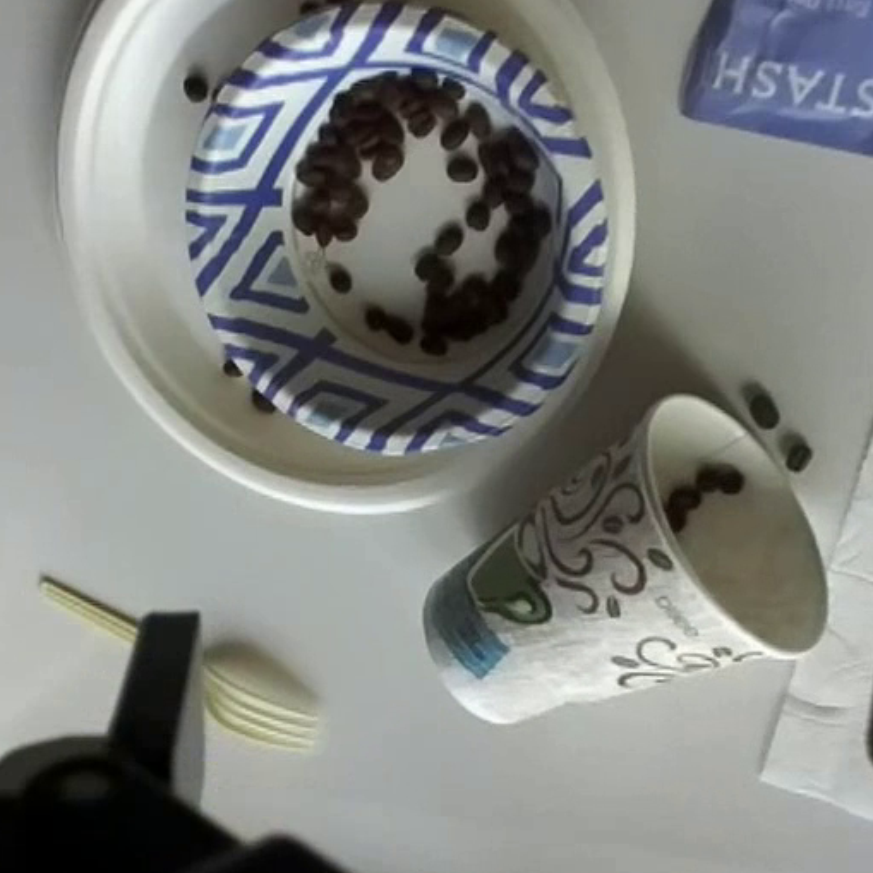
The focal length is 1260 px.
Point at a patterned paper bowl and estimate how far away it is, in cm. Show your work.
Pixel: (395, 400)
Edge pixels: (397, 0), (397, 453)
Size in pixels = 453 - 0 = 453 px
True size: about 14.8 cm
Depth = focal length * true size / size in pixels = 1260 * 14.8 / 453 = 41.2 cm
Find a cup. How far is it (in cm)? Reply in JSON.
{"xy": [638, 589], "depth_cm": 37.7}
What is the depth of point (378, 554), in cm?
50.9
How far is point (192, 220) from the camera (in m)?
0.450
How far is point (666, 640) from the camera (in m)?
0.381
